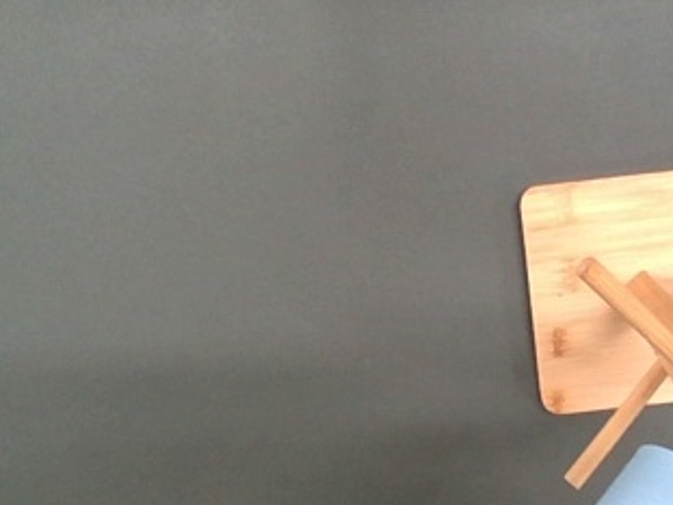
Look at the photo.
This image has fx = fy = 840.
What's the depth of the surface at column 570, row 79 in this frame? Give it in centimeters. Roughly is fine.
It's roughly 54cm from the lens.

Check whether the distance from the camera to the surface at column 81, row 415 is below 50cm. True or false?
false

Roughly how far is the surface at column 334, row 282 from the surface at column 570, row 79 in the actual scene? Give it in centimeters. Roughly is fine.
Just about 21cm.

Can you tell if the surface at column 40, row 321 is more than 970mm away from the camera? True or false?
false

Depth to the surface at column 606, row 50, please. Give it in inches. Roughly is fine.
About 21in from the camera.

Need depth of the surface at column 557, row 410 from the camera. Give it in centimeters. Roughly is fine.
The depth is 57cm.

